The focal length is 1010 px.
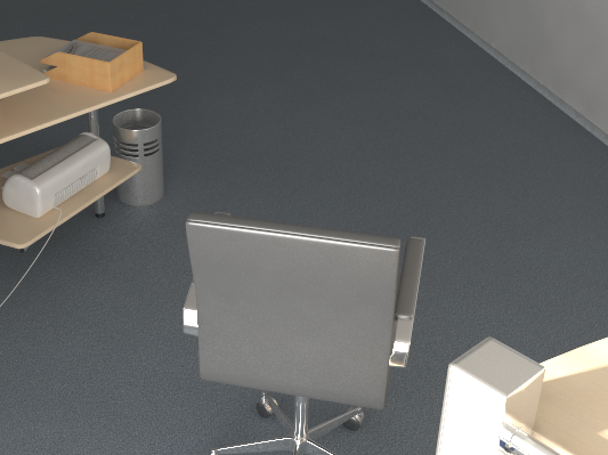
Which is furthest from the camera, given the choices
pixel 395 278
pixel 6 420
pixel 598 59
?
pixel 598 59

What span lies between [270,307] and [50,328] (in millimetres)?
1410

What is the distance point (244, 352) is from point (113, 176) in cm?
162

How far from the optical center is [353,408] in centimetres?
325

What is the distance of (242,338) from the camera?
2.57 m

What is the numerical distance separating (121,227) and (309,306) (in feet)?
6.32

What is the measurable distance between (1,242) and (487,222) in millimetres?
2012

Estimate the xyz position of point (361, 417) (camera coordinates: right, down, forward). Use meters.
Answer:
(0.18, 0.60, 3.24)

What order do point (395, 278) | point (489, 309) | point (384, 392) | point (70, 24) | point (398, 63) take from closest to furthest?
point (395, 278)
point (384, 392)
point (489, 309)
point (398, 63)
point (70, 24)

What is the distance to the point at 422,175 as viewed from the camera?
15.3 ft

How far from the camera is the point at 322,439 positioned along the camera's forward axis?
10.5 feet

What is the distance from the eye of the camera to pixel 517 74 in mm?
5666

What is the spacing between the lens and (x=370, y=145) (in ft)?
16.1

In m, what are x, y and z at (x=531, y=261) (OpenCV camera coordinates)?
(0.89, 0.13, 4.11)

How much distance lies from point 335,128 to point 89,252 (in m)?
1.56

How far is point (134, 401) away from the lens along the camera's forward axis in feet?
10.8

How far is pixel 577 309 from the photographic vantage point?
386 centimetres

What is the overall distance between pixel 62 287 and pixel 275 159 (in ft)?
4.42

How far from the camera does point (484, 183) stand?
4.63 metres

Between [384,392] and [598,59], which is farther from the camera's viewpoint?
[598,59]

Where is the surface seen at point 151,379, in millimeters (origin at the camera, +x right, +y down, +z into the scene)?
(-517, 513, 3402)

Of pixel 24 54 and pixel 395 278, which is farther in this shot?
pixel 24 54
